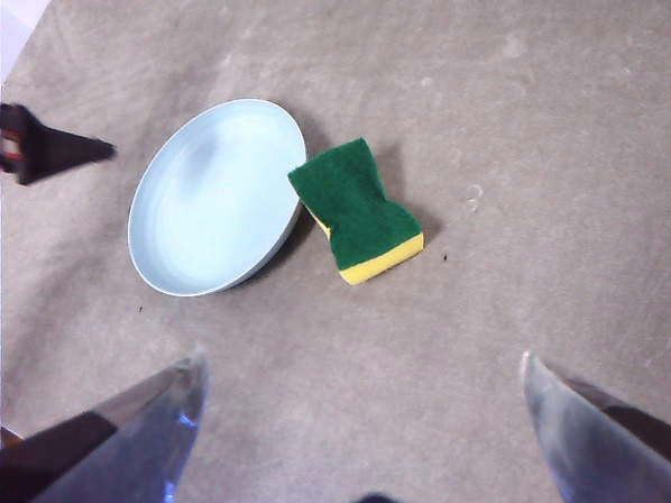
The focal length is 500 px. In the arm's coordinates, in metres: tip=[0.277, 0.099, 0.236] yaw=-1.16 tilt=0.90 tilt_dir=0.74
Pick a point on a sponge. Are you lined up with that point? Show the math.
Sponge: at (373, 232)
Spot straight below the gripper: (503, 470)
Gap right in the image: about -0.069 m
Gap up in the image: about 0.159 m
Image right, in the arm's axes = (cos(yaw), sin(yaw)) = (cos(-1.16), sin(-1.16)) = (0.399, -0.917)
Image up, in the arm's axes = (-sin(yaw), cos(yaw)) = (0.917, 0.399)
Move = gap right * image right + gap up * image up = -0.069 * (0.399, -0.917) + 0.159 * (0.917, 0.399) = (0.118, 0.127) m
Target = tip + move = (0.277, 0.099) + (0.118, 0.127) = (0.395, 0.226) m
Length of the move = sqrt(0.118^2 + 0.127^2) = 0.173 m
Lined up (within 0.02 m)? 0.173 >= 0.02, so no
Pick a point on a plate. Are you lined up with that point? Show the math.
Plate: at (215, 202)
Spot straight below the gripper: (503, 470)
Gap right in the image: about -0.240 m
Gap up in the image: about 0.242 m
Image right, in the arm's axes = (cos(yaw), sin(yaw)) = (cos(-1.16), sin(-1.16)) = (0.399, -0.917)
Image up, in the arm's axes = (-sin(yaw), cos(yaw)) = (0.917, 0.399)
Move = gap right * image right + gap up * image up = -0.240 * (0.399, -0.917) + 0.242 * (0.917, 0.399) = (0.126, 0.317) m
Target = tip + move = (0.277, 0.099) + (0.126, 0.317) = (0.403, 0.416) m
Length of the move = sqrt(0.126^2 + 0.317^2) = 0.341 m
Lined up (within 0.02 m)? 0.341 >= 0.02, so no
